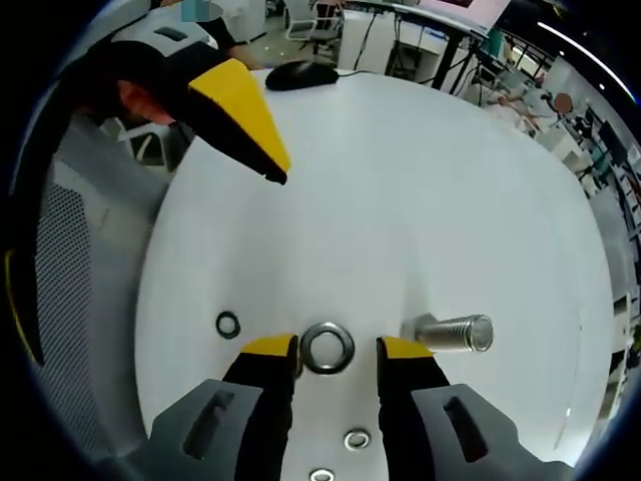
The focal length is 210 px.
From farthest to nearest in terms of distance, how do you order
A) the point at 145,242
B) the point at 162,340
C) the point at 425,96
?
the point at 425,96
the point at 145,242
the point at 162,340

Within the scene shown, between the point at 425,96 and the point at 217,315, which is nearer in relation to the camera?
the point at 217,315

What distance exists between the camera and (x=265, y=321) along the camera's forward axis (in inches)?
5.14

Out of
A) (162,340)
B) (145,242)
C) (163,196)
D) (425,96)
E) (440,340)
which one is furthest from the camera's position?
(425,96)

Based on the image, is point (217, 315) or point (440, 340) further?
point (217, 315)

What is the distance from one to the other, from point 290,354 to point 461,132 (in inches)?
13.56

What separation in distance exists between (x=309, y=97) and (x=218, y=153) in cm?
14.5

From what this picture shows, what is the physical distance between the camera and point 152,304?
0.124 m

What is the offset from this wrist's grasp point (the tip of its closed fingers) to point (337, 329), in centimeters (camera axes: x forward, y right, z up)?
(0.6, 0.2, 0.7)

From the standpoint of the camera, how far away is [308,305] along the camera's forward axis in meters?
0.137

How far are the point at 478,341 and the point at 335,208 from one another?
13.5 centimetres

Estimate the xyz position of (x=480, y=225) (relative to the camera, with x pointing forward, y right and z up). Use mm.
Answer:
(175, 154, 20)

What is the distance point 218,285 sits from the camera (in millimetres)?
137

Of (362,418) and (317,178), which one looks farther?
(317,178)

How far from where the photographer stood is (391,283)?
0.147 meters

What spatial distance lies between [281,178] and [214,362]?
12.9 centimetres

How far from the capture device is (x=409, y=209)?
0.173m

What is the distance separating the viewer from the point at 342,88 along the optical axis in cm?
25.3

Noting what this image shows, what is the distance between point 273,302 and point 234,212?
79 millimetres

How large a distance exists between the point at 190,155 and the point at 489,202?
341 millimetres

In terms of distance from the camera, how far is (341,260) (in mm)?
151

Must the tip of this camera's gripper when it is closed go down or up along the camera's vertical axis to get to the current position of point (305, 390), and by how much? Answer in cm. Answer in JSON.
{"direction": "down", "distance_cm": 3.2}

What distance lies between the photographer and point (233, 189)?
0.169 metres

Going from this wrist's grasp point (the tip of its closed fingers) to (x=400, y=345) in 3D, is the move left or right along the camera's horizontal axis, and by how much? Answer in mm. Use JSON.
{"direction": "right", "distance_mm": 31}

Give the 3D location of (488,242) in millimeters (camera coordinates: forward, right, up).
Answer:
(168, 160, 3)

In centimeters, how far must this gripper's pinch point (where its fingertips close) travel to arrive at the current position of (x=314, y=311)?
2.4

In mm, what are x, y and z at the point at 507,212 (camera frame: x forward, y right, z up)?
(188, 218, 39)
